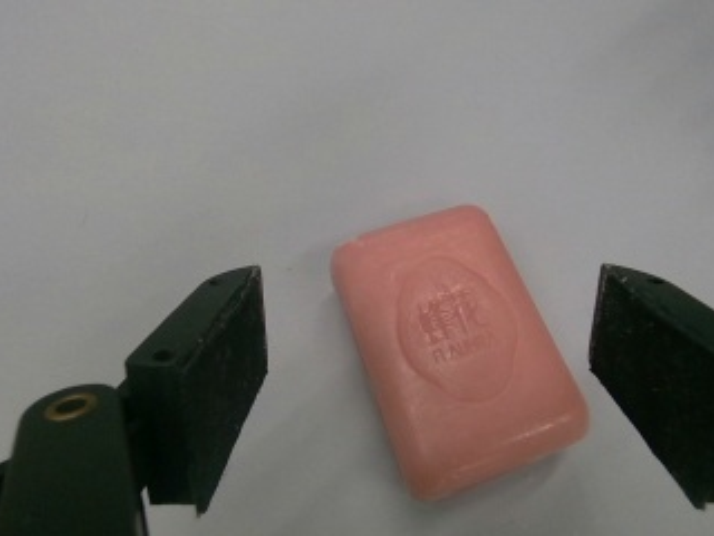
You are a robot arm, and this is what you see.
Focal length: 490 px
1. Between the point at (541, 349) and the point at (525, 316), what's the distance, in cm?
Approx. 1.0 cm.
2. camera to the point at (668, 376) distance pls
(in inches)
Approx. 3.0 in.
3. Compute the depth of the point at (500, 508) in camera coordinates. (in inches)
Approx. 5.4 in.
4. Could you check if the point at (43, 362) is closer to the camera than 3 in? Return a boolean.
False
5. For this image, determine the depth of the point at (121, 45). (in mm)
Approx. 222 mm.
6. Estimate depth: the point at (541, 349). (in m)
Approx. 0.130 m.
